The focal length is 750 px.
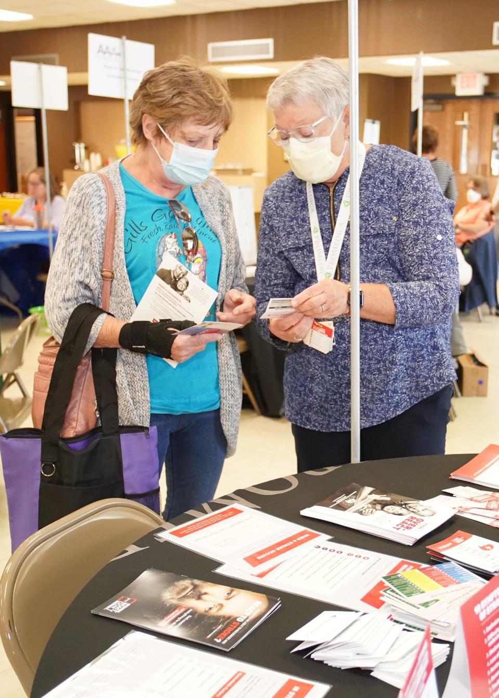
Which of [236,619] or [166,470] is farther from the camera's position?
[166,470]

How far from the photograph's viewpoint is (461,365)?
513cm

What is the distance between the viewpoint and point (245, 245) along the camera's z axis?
502 centimetres

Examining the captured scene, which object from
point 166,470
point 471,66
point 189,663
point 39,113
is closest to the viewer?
point 189,663

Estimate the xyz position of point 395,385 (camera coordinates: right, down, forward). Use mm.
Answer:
(350, 87, 1806)

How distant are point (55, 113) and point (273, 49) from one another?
5204 mm

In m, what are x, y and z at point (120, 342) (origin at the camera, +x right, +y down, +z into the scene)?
(-0.30, -0.01, 1.73)

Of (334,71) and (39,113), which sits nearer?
(334,71)

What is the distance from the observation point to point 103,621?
1.04 m

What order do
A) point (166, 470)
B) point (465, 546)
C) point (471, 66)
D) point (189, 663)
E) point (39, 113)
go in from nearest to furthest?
1. point (189, 663)
2. point (465, 546)
3. point (166, 470)
4. point (471, 66)
5. point (39, 113)

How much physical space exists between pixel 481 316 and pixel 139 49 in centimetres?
472

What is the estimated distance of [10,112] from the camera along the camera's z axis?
12.9 meters

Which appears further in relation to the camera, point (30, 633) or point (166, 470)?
point (166, 470)

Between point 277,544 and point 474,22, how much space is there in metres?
8.12

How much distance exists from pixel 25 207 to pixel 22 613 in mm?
6870

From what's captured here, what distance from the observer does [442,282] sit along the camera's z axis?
1758 mm

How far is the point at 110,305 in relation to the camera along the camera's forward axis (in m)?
1.80

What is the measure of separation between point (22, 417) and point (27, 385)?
2111 millimetres

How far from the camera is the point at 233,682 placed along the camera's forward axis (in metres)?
0.90

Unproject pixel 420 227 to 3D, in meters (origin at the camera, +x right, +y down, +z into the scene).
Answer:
(0.39, -0.28, 1.74)

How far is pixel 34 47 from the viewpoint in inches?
405

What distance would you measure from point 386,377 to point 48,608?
916 mm

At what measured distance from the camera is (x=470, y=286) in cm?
734
